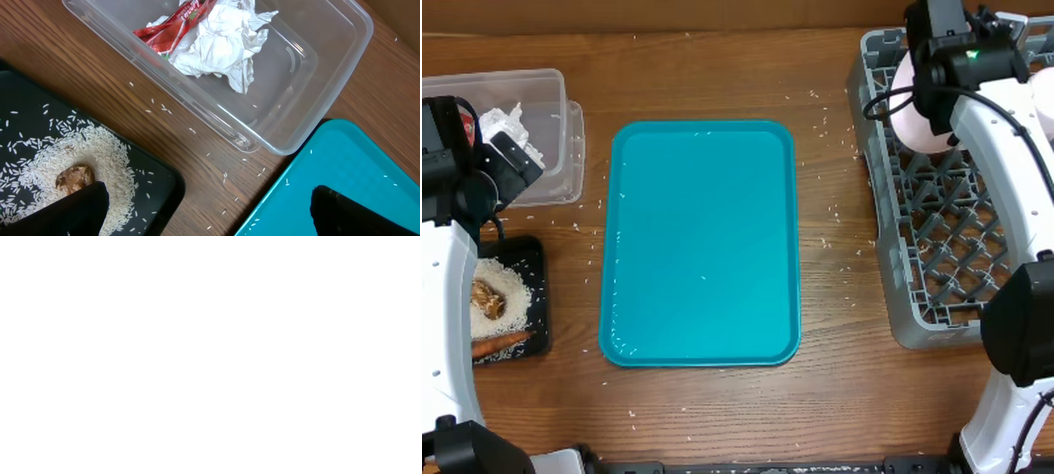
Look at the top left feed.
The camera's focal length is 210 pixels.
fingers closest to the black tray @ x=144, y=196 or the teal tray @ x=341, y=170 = black tray
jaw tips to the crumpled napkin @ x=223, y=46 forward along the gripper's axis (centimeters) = 19.6
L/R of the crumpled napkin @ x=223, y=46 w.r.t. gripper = right
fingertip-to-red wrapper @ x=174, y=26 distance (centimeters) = 20.4
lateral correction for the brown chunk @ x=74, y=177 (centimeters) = 15.4 to the left
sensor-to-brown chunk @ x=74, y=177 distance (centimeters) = 23.8
